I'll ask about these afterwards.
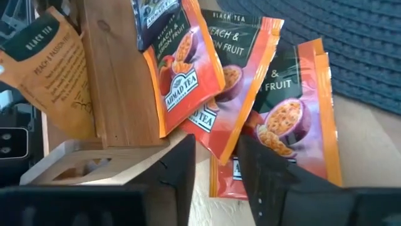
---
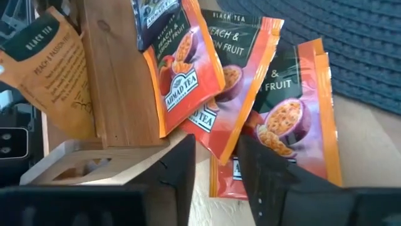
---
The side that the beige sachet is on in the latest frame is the left.
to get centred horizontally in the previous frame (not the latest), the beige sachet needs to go right.
